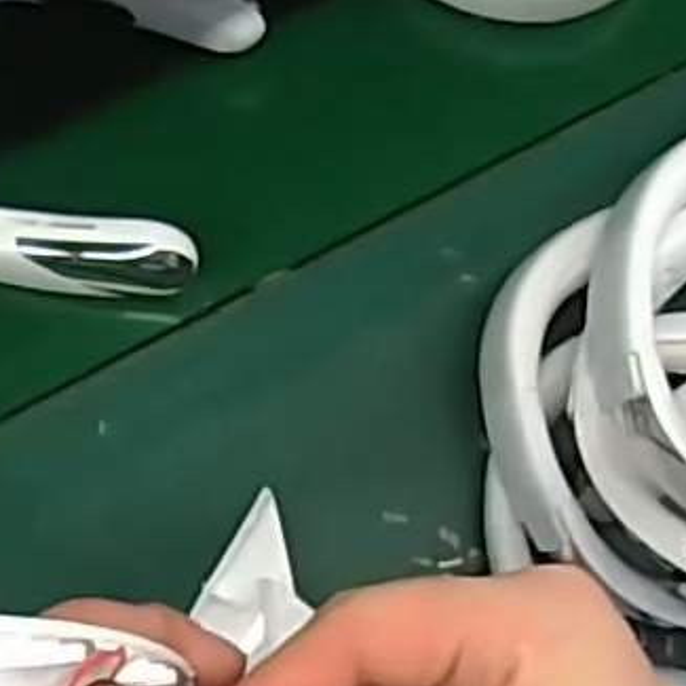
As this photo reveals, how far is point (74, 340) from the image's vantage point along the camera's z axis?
822 millimetres

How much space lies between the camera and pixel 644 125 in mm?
637

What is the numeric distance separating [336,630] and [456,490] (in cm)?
38.2

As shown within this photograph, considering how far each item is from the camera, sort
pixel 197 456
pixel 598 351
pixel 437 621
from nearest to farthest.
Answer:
pixel 437 621 < pixel 598 351 < pixel 197 456

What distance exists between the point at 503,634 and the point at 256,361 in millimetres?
415

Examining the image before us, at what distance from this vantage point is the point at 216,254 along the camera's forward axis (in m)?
0.77

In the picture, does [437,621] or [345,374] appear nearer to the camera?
[437,621]

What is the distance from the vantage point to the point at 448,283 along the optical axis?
0.64m

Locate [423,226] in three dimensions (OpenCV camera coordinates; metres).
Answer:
(0.042, -0.061, 0.648)

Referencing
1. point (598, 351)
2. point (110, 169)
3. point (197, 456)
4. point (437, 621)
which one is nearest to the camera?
point (437, 621)

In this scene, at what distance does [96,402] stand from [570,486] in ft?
0.77

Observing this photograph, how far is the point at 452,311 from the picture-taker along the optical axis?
2.091 feet

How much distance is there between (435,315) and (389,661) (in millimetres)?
410

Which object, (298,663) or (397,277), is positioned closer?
(298,663)

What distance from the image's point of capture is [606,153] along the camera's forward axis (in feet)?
2.10

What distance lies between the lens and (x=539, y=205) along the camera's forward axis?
64.4cm

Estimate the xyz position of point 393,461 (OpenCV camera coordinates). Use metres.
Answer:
(0.025, 0.058, 0.629)

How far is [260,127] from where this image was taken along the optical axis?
2.443 feet

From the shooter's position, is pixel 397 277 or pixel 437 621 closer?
pixel 437 621

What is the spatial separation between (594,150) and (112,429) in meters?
0.28

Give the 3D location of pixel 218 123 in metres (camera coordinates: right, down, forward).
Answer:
(-0.075, -0.131, 0.739)

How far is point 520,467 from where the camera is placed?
0.54 metres

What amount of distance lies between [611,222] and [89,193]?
0.33m
